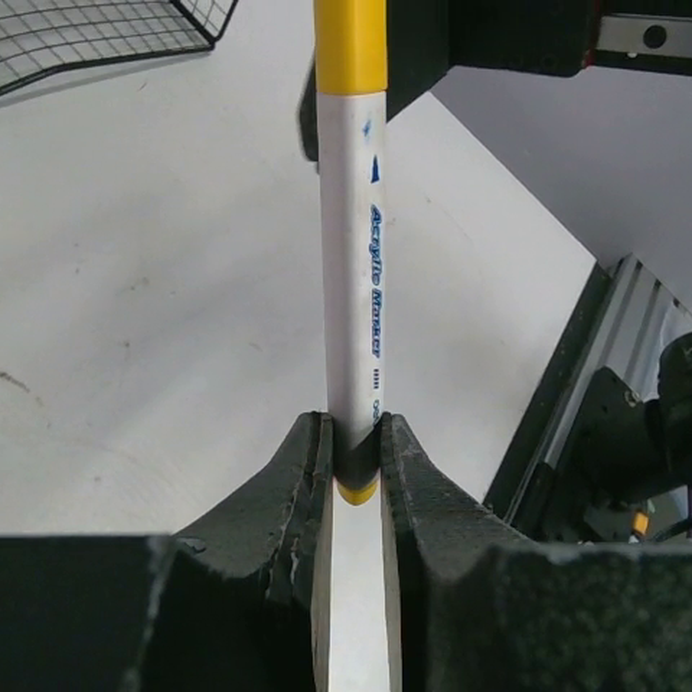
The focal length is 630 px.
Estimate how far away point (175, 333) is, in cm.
33.7
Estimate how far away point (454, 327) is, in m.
0.463
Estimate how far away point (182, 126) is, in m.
0.415
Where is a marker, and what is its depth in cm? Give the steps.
Position in the image: (352, 245)
Edge pixels: (322, 253), (384, 253)
Size in pixels = 384 − 322 = 62 px
Actual size ≈ 1.2 cm
Depth = focal length × actual size ÷ size in pixels = 630 × 1.2 ÷ 62 = 12.2 cm
